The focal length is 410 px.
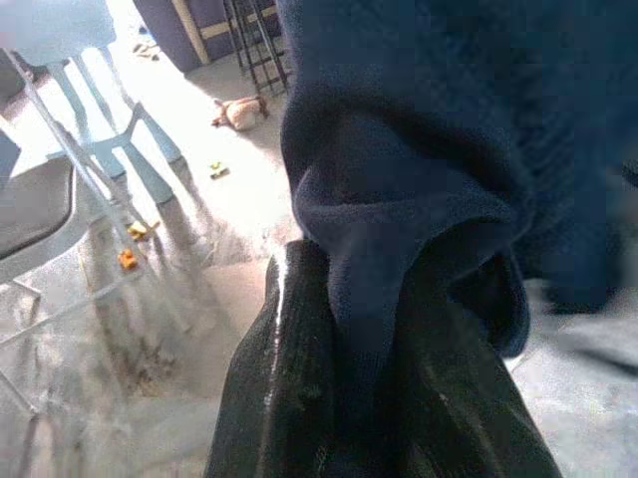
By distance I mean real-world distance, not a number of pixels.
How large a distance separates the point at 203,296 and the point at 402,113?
1.077 metres

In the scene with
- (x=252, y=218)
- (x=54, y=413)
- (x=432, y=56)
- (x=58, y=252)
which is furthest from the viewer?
(x=252, y=218)

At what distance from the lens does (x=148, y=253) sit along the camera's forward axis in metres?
1.242

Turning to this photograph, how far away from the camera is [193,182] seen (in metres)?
1.426

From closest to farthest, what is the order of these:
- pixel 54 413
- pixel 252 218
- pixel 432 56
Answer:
pixel 432 56, pixel 54 413, pixel 252 218

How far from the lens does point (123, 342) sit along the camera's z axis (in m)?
1.033

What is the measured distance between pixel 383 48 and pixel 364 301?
0.040m

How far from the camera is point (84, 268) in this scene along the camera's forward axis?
1.250m

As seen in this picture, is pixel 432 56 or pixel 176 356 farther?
pixel 176 356

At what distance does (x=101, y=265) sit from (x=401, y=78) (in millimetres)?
1364

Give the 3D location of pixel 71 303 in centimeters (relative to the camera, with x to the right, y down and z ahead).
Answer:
(-72.3, 19.0, 116.6)

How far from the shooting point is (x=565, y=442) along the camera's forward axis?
70.0 cm

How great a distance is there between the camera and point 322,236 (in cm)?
7.1

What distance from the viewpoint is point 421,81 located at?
65 mm

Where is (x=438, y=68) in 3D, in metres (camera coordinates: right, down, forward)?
(0.019, -0.027, 0.065)

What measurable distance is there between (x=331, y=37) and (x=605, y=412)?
0.890 m

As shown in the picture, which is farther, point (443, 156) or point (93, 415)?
point (93, 415)

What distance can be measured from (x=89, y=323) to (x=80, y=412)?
0.821ft

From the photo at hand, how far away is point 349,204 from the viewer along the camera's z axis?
0.070m

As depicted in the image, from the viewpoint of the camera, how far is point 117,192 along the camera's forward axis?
1.093 m

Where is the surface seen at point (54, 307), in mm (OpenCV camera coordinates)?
(-778, 203, 1174)

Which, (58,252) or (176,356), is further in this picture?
(176,356)

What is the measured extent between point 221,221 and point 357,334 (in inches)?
48.79
